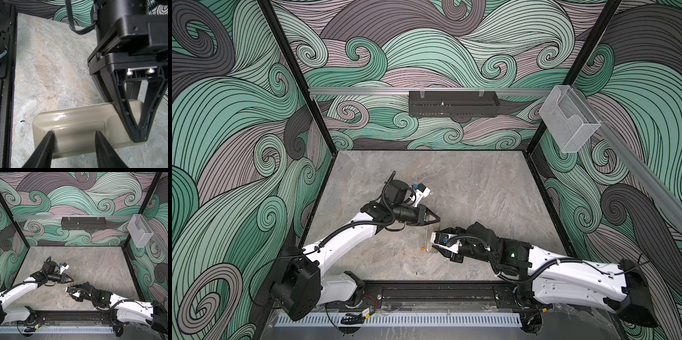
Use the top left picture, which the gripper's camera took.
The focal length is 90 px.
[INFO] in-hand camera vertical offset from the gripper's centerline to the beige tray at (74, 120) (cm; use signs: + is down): -1.0
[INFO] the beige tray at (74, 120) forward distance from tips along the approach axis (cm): 0.9
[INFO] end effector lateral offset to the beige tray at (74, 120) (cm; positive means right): 0.3
